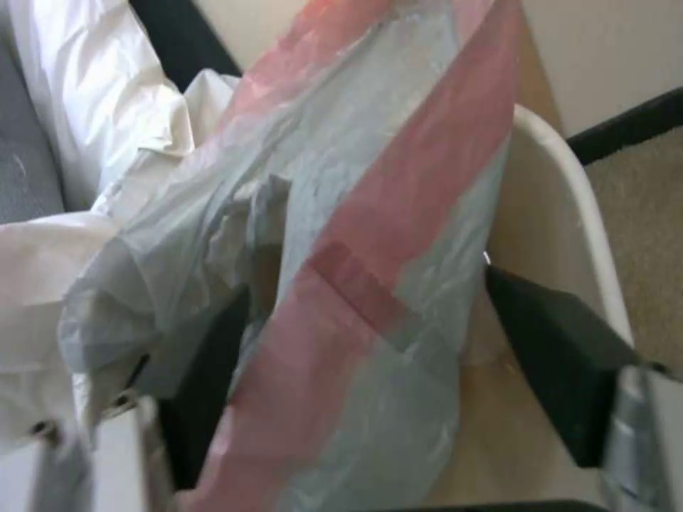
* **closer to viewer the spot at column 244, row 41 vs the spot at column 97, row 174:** the spot at column 97, row 174
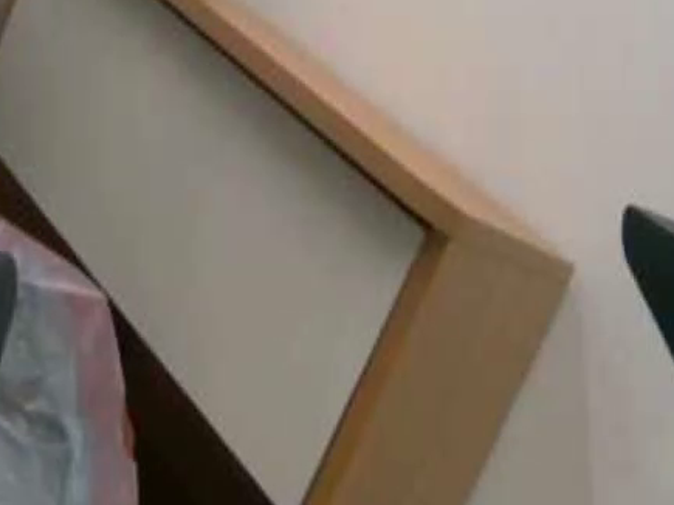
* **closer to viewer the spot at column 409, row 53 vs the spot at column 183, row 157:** the spot at column 183, row 157
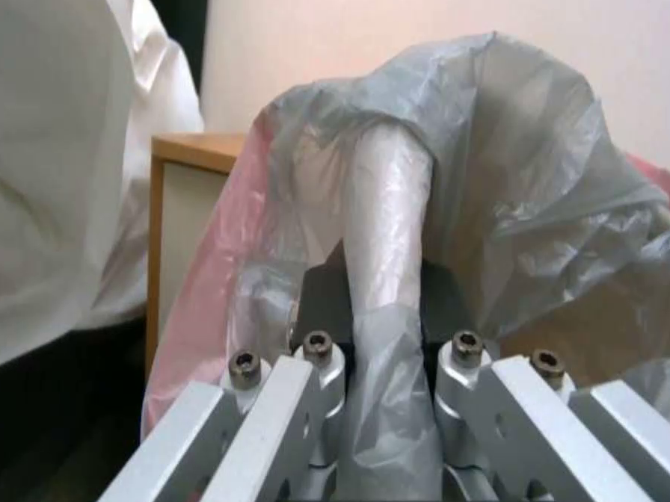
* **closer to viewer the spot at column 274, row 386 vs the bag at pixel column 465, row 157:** the spot at column 274, row 386
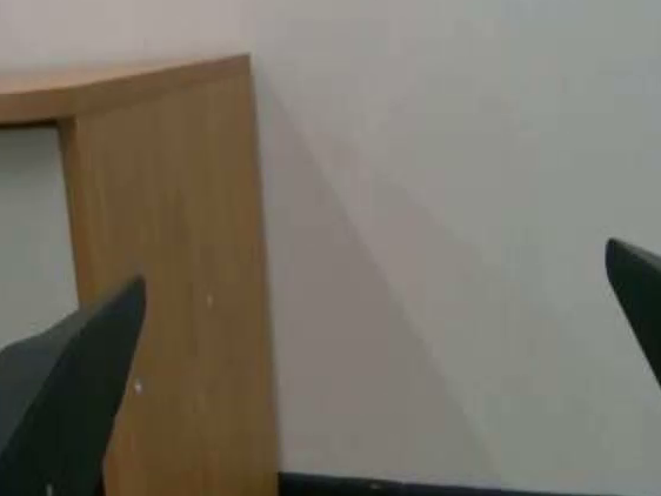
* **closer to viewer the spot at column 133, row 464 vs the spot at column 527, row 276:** the spot at column 133, row 464
